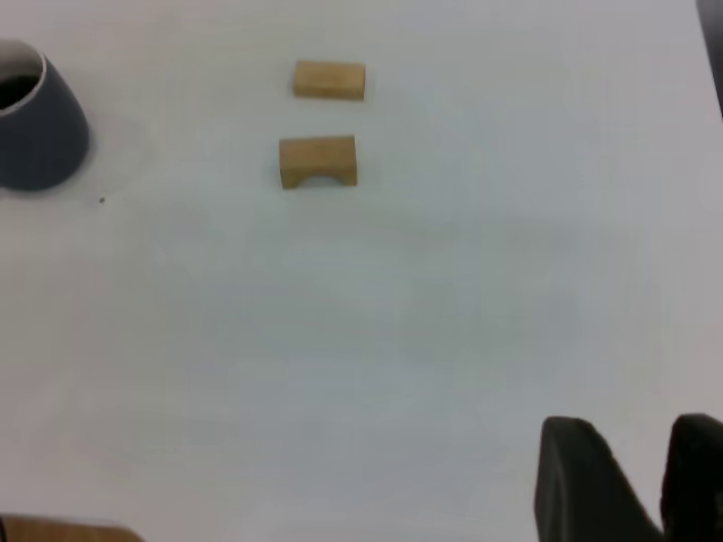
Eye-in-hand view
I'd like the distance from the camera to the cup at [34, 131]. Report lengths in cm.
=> 54.5cm.
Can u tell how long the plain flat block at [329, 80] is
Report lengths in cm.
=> 6.6cm.
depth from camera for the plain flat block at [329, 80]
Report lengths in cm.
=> 64.1cm.
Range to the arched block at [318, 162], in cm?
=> 57.2cm.
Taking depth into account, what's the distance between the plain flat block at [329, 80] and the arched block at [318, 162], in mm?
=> 111mm.
